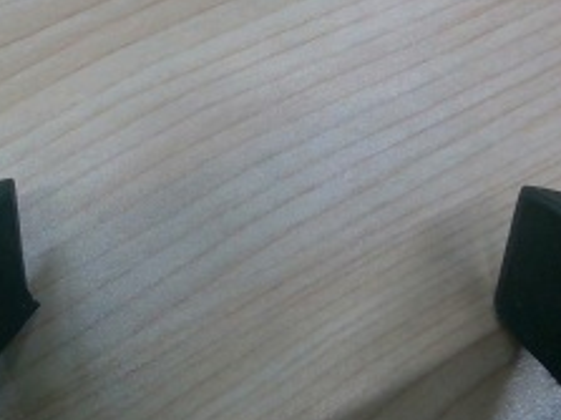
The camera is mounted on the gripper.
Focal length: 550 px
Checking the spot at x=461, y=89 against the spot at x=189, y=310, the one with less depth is the spot at x=189, y=310.
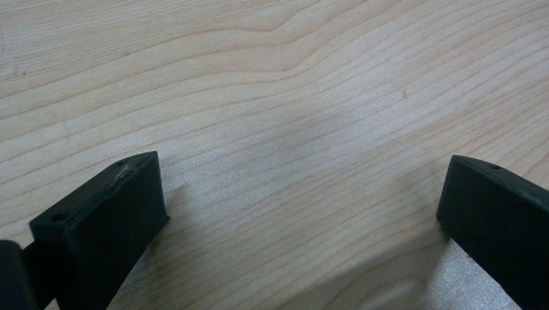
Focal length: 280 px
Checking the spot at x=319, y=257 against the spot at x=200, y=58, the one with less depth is the spot at x=319, y=257.
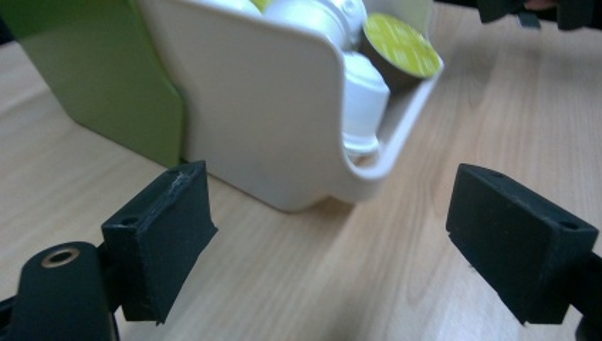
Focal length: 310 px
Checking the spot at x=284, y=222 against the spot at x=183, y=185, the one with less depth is the spot at x=183, y=185.
